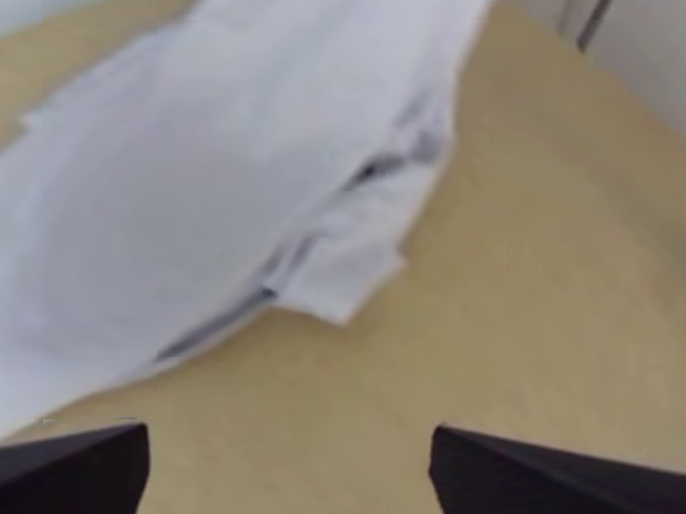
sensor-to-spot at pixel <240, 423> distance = 30.7 centimeters
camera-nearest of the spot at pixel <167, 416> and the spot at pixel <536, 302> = The spot at pixel <167, 416>
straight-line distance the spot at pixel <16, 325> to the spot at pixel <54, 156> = 12.9 centimeters
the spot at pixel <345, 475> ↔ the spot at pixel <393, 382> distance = 6.6 centimeters
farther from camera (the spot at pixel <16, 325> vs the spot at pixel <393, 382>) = The spot at pixel <393, 382>
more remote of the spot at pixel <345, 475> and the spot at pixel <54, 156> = The spot at pixel <54, 156>
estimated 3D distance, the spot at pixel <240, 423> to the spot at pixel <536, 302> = 23.1 centimeters
